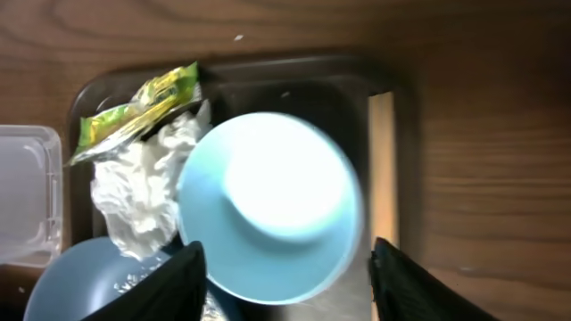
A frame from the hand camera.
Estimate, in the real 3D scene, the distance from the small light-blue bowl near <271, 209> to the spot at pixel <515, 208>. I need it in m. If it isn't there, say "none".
0.168 m
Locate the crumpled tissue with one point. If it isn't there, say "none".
<134, 193>
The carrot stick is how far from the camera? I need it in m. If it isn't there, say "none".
none
